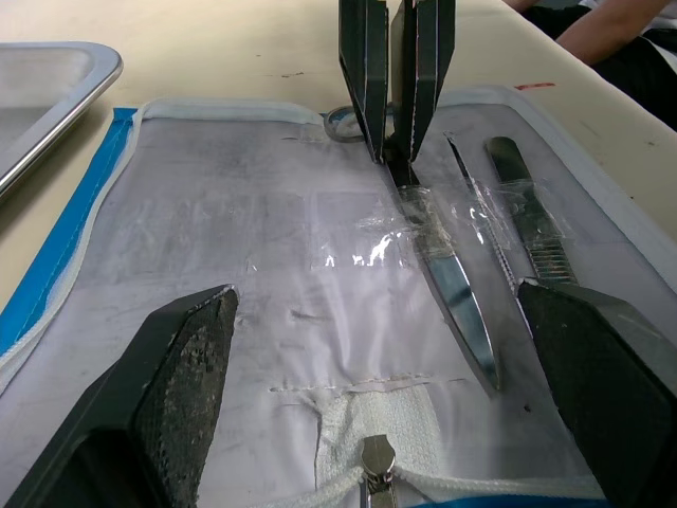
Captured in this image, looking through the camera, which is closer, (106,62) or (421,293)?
(421,293)

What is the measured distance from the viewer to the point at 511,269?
11.1 cm

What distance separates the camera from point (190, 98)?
180 mm

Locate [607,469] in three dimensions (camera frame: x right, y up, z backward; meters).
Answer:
(0.043, -0.036, -0.067)

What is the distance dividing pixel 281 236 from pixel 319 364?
0.04m

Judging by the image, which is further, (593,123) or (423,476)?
(593,123)

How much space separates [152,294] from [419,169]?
0.09 m

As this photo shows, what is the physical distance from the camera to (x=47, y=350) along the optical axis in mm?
97

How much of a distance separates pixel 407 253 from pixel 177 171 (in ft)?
0.28

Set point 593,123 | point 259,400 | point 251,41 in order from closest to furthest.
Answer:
point 259,400
point 593,123
point 251,41

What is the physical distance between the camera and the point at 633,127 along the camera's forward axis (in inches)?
6.61

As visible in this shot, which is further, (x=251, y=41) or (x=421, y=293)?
(x=251, y=41)

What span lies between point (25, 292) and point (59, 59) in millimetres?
158

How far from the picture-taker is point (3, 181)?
0.14 metres

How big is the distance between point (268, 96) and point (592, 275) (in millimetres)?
149

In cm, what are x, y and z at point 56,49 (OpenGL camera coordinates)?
(-14.4, 10.2, -20.9)

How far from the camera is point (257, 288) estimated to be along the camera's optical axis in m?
0.11

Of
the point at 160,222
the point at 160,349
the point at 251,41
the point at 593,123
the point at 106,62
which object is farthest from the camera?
the point at 251,41

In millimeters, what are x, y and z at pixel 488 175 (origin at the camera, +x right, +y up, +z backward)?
(50, 25, -140)

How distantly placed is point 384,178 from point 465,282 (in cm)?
4.9

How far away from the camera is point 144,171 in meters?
0.15

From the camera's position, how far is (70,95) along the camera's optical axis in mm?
178

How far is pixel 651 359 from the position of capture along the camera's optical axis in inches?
2.39
